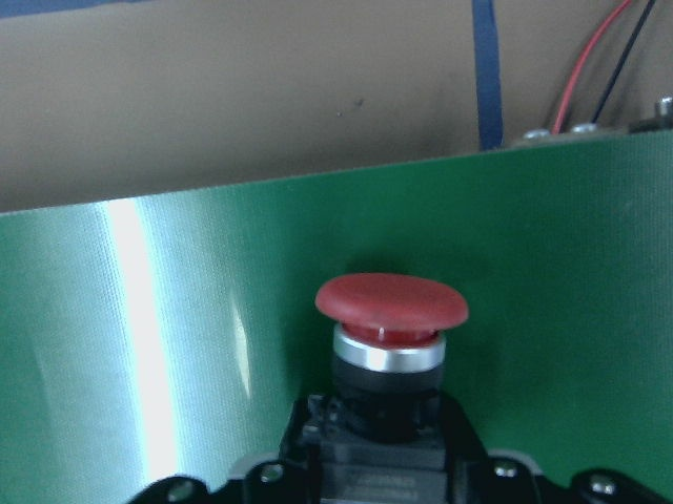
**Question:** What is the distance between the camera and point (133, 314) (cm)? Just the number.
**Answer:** 15.3

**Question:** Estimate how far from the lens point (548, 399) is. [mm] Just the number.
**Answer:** 153

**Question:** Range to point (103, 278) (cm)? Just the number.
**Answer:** 15.2

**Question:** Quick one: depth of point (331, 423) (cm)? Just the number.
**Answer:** 13.6

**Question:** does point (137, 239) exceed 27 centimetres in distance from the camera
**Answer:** Nope

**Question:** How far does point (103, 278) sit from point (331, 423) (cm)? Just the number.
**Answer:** 8.3

